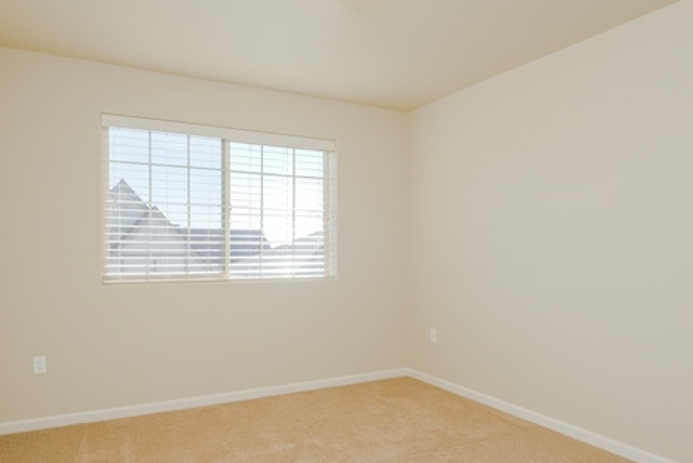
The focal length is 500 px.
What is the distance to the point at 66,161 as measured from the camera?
133 inches

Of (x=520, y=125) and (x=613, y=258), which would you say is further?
(x=520, y=125)

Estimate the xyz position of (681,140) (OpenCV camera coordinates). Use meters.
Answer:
(1.76, -0.48, 2.63)

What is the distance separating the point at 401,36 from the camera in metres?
3.09

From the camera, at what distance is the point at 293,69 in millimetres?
3613

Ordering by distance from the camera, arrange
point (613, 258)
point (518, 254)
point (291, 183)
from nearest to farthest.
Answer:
1. point (613, 258)
2. point (518, 254)
3. point (291, 183)

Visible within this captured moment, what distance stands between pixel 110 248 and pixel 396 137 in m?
2.64

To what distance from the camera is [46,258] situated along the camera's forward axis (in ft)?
10.9

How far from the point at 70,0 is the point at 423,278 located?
3.31 m

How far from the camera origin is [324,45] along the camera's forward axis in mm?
3211

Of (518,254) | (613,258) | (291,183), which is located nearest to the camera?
(613,258)

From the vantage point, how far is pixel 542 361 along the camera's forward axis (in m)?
3.38

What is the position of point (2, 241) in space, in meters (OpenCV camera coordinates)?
(-2.21, 0.06, 3.21)

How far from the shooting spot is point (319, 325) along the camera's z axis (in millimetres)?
4272

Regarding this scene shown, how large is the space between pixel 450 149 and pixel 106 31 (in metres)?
2.68

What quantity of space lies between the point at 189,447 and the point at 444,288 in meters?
2.37

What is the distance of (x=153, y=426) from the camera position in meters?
3.32

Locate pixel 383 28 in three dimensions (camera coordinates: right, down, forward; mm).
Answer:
(220, -1198, 2980)

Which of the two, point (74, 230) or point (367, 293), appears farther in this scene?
point (367, 293)

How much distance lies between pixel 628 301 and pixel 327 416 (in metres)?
2.08

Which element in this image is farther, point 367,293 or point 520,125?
point 367,293

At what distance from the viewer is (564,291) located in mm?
3257

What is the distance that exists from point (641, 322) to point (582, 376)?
54 centimetres
